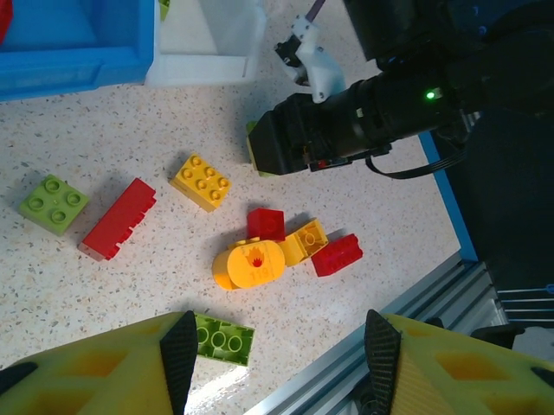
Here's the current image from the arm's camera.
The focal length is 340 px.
Query: In the image, should the blue bin seen at (41, 42) move up or down to reach the small yellow brick seen at (196, 181)?
Result: Down
Query: Which way does the blue bin seen at (41, 42) need to move, left or right, to be horizontally centred in the photo?
Result: Right
Query: Keeping the small yellow brick seen at (196, 181) where it is, which way must the blue bin seen at (41, 42) be moved to reach it, right or left?
Result: Right
Query: In the picture, would the green square brick seen at (54, 203) be moved right or left to get to the small yellow brick seen at (196, 181)?
Result: Right
Query: Does the small yellow brick seen at (196, 181) span less than 4 in in width? (Y/N)
Result: Y
